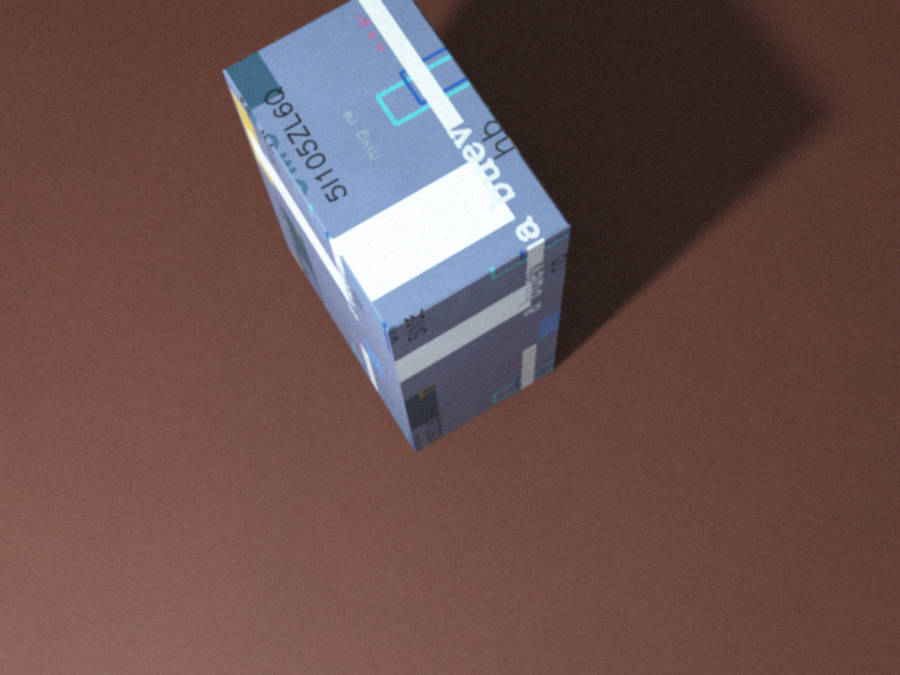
Q: In this photo, does point 415,446 lie less than 23 cm from the point the shot was taken from? (Y/N)
A: N
Q: 95 cm — is the box at 407,211 closer than that to the camera? (Y/N)
A: Y
Q: What distance is there between point 415,446 and the box at 407,211? Use centimeters.
A: The distance is about 14.9 cm.
Q: Please compute the straight-line distance between point 493,333 and point 551,303. Use centimeters.
A: Looks like 2.4 cm.
Q: please estimate depth for point 493,333
Use centimeters.
A: Roughly 49.3 cm from the viewpoint.
Q: Tell me the distance from the viewpoint to point 343,516. Use centimeters.
A: Estimated at 56.9 cm.
Q: For this photo, is point 267,128 or point 519,452 closer to the camera?
A: Point 267,128 is the nearer one.
